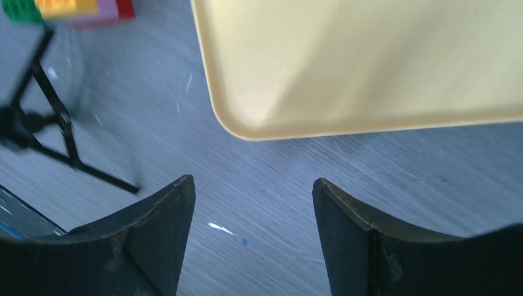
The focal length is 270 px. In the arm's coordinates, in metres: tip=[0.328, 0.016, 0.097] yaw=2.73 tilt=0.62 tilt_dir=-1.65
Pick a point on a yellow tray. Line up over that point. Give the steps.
Yellow tray: pixel (329, 67)
Going straight down, the gripper lands at: (277, 144)
Gap right in the image ≈ 0.040 m
Gap up in the image ≈ 0.064 m
Image right, in the arm's axes = (cos(yaw), sin(yaw)) = (cos(2.73), sin(2.73)) = (-0.916, 0.400)
Image up, in the arm's axes = (-sin(yaw), cos(yaw)) = (-0.400, -0.916)
Move = gap right × image right + gap up × image up = 0.040 × (-0.916, 0.400) + 0.064 × (-0.400, -0.916) = (-0.062, -0.043) m
Goal = tip + move = (0.328, 0.016) + (-0.062, -0.043) = (0.266, -0.027) m
Length of the move = √((-0.062)² + (-0.043)²) = 0.075 m
Lined up already (within 0.02 m)? 0.075 ≥ 0.02, so no
